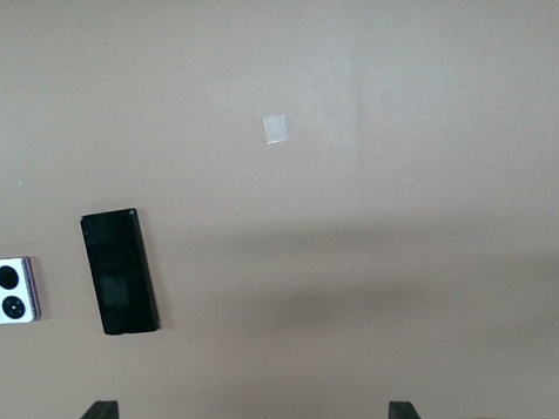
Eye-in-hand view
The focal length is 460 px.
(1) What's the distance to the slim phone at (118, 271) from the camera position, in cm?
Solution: That's 56.4 centimetres.
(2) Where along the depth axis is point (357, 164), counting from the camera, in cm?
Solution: It's 52.1 centimetres away.
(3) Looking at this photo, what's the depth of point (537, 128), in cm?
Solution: Looks like 49.5 centimetres.
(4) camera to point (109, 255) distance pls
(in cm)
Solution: It's roughly 56.3 centimetres from the lens.
